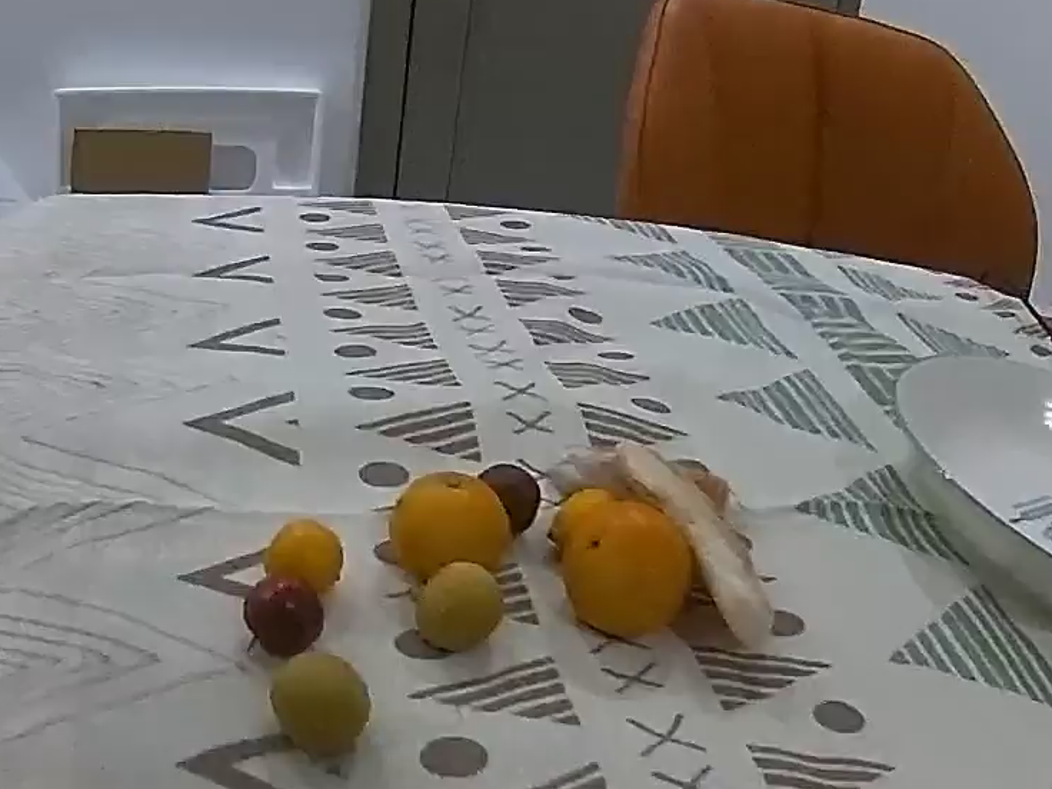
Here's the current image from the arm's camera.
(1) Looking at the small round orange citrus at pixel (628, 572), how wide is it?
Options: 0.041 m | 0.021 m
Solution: 0.041 m
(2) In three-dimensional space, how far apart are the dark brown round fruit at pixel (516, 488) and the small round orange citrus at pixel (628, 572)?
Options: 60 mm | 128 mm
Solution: 60 mm
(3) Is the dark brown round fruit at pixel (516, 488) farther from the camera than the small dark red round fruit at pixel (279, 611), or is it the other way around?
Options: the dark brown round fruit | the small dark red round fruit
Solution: the dark brown round fruit
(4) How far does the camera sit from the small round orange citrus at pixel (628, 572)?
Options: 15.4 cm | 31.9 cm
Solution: 31.9 cm
